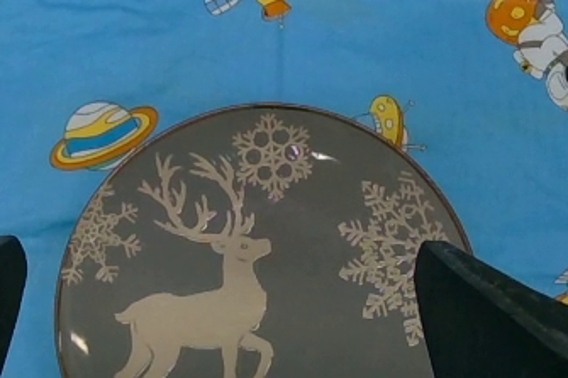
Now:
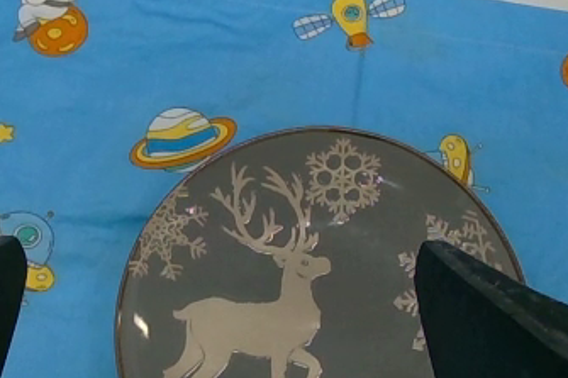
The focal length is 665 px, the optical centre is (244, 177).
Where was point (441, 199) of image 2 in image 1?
[375, 163]
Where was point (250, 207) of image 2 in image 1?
[180, 197]
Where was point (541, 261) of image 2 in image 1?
[483, 214]
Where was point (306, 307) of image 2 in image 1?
[250, 291]
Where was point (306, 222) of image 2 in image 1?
[240, 205]
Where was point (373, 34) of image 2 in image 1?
[291, 0]
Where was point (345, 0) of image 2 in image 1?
out of view
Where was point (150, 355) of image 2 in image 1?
[95, 362]
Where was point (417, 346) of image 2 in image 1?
[368, 317]
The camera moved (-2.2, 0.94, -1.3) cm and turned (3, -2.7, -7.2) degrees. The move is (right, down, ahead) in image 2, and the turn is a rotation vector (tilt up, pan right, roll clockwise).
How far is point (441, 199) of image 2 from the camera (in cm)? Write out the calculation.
Match in image 1: (375, 163)
Lens distortion: small
With the camera's turn undone = (375, 163) rotated by (-3, 2.7, 7.2) degrees = (406, 216)
Parallax in x = 406 - 441 = -35 px
Pixels from centre = 406 - 244 = 162 px
Depth = (focal length * move right - pixels from centre * move ahead) / parallax = (665 * (-2.2) - 162 * (-1.3)) / (-35) = (-1463 - (-210.6)) / (-35) = -1252.4 / (-35) = 35.8 cm
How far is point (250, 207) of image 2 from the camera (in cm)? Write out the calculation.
Match in image 1: (180, 197)
Lens distortion: small
With the camera's turn undone = (180, 197) rotated by (-3, 2.7, 7.2) degrees = (207, 226)
Parallax in x = 207 - 250 = -43 px
Pixels from centre = 207 - 244 = -37 px
Depth = (focal length * move right - pixels from centre * move ahead) / parallax = (665 * (-2.2) - (-37) * (-1.3)) / (-43) = (-1463 - 48.1) / (-43) = -1511.1 / (-43) = 35.1 cm
